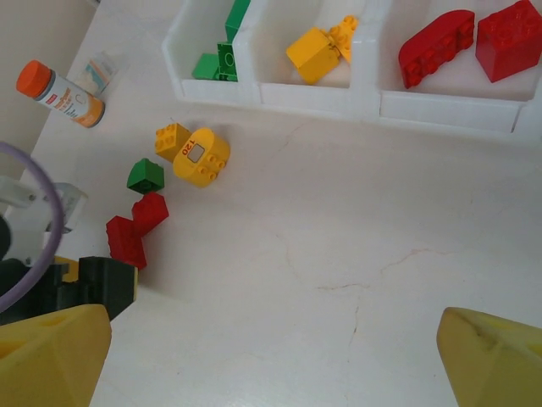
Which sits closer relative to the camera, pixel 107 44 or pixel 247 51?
pixel 247 51

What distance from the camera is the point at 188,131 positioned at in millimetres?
395

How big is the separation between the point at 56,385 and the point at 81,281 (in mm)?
249

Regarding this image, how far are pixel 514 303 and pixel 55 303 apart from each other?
0.335 metres

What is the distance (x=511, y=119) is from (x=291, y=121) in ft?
0.635

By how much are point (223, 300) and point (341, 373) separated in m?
0.128

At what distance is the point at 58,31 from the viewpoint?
70.0 cm

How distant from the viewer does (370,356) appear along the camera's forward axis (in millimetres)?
247

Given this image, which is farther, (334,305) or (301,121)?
(301,121)

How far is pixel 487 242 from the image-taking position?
233 mm

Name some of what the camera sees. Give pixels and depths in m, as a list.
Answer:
- small green brick (146, 175): 0.391 m
- orange-capped bottle (59, 94): 0.483 m
- white tray (305, 100): 0.298 m

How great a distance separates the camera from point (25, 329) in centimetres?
7.5

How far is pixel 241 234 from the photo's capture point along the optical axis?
1.104 ft

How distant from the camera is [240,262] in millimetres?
327

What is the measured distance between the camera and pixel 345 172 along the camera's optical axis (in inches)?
11.90

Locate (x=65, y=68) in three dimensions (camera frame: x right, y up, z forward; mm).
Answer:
(-446, 296, 721)

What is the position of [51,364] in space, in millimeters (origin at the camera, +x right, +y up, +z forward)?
(-47, -35, 72)
